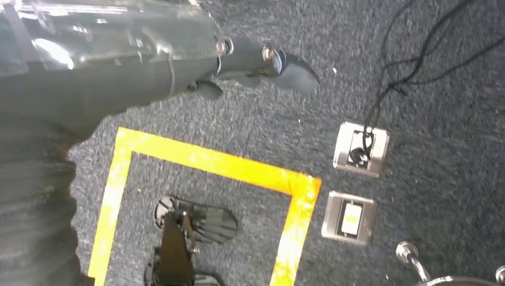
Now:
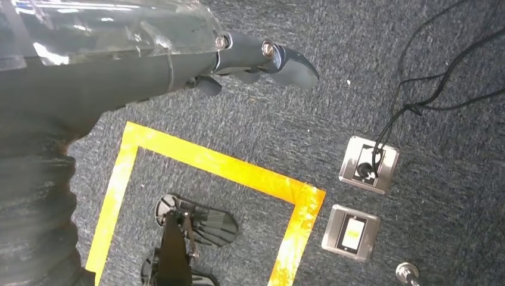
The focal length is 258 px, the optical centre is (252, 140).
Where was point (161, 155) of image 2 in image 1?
[155, 158]
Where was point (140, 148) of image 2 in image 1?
[134, 153]
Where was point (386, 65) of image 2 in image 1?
[369, 51]
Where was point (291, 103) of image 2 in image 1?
[280, 96]
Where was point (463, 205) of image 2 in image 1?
[455, 181]
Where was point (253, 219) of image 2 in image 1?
[252, 213]
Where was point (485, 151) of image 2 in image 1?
[472, 126]
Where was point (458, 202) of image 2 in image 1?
[450, 179]
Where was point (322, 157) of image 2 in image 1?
[315, 146]
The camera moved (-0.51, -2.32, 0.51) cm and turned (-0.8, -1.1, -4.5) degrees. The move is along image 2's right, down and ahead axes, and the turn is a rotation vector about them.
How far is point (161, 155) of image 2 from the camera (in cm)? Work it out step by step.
Match in image 1: (155, 158)
Lens distortion: small
Corrected for the turn = (155, 158) rotated by (0.8, 1.1, 4.5) degrees = (160, 147)
Disparity in y = 147 − 155 = -8 px, too small to triangulate
Depth ≈ 72.3 cm
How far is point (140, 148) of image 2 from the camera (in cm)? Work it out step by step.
Match in image 1: (134, 153)
Lens distortion: small
Corrected for the turn = (134, 153) rotated by (0.8, 1.1, 4.5) degrees = (139, 140)
Disparity in y = 140 − 148 = -8 px, too small to triangulate
Depth ≈ 73.6 cm
